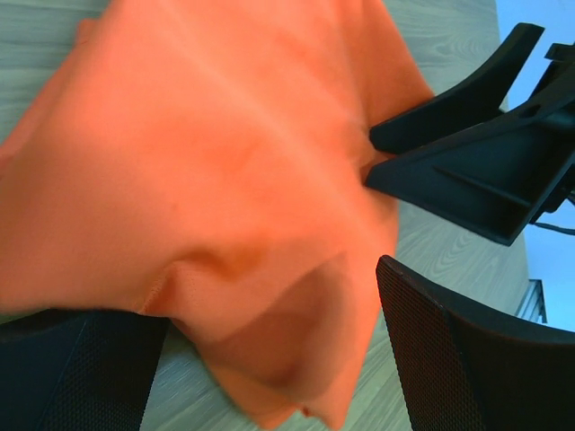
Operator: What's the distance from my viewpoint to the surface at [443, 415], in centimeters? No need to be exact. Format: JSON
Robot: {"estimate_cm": 9}
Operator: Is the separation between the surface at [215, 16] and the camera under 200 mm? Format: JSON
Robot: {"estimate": true}
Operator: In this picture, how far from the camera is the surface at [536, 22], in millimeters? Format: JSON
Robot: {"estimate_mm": 545}
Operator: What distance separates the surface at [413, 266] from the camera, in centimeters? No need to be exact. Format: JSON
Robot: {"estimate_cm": 31}
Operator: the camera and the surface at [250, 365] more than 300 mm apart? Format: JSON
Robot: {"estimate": false}
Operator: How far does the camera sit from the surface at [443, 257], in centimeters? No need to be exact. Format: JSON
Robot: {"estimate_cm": 36}
